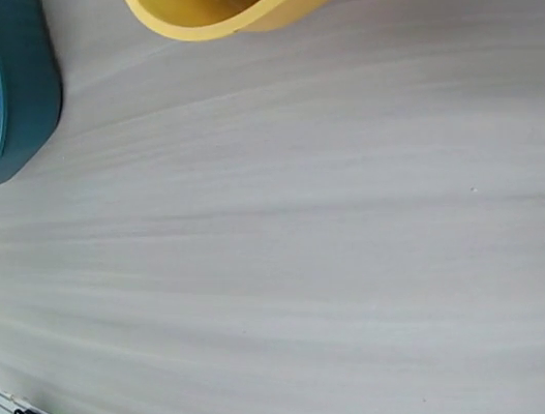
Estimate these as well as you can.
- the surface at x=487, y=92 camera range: 0.18 metres
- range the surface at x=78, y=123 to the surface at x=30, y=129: 0.04 metres
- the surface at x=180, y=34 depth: 0.16 metres
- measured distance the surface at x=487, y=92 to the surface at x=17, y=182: 0.37 metres
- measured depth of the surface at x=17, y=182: 0.34 metres
